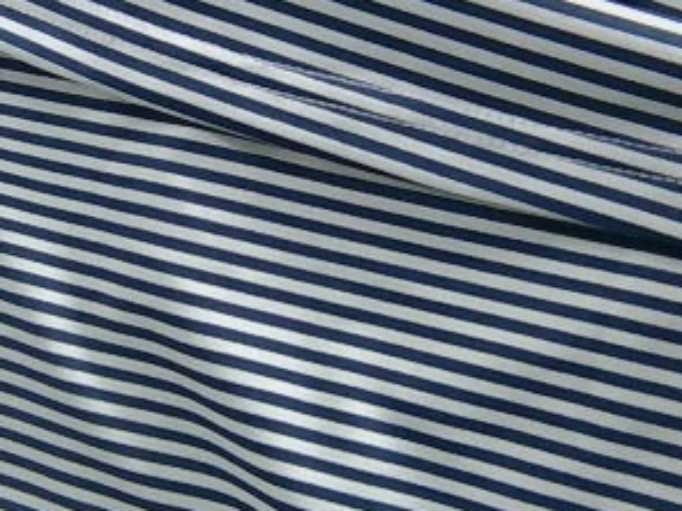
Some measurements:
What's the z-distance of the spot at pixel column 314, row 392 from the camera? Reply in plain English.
The spot at pixel column 314, row 392 sits about 0.27 metres away.
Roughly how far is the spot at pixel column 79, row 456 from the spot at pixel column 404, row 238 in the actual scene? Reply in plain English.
Best guess: 0.11 metres.
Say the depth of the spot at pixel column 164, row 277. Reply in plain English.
That's 0.28 metres.
